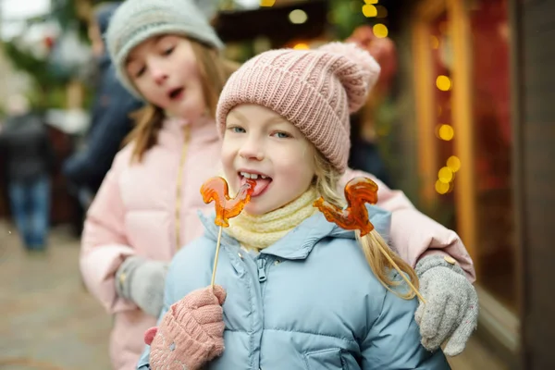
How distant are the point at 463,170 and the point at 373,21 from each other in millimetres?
1987

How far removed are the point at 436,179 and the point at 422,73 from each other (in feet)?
3.83

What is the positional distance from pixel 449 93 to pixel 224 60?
11.6 feet

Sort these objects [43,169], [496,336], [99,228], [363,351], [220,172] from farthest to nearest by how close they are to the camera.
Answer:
[43,169]
[496,336]
[99,228]
[220,172]
[363,351]

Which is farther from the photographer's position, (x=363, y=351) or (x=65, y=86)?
(x=65, y=86)

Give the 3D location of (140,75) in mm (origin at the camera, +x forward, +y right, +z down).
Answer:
(1823, -440, -351)

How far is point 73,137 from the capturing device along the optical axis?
31.8ft

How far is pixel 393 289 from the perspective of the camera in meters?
1.28

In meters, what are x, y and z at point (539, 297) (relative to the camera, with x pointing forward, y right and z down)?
(2.97, 1.37, 0.59)

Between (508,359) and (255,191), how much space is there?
2890mm

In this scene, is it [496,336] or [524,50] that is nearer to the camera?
[524,50]

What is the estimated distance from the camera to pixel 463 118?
4562mm

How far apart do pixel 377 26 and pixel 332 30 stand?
4.85 feet

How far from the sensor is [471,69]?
4352mm

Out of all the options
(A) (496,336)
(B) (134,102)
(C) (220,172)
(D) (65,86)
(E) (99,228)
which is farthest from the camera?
(D) (65,86)

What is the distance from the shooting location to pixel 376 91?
125 inches

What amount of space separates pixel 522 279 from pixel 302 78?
92.1 inches

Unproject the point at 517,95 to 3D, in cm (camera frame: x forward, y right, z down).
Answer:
(303, 128, -47)

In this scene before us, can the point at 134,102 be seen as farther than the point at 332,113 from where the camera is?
Yes

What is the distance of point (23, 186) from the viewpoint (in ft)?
27.6

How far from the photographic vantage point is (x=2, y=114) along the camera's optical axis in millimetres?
12898

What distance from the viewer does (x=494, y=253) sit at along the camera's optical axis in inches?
165

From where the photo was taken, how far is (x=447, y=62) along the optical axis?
4980 millimetres
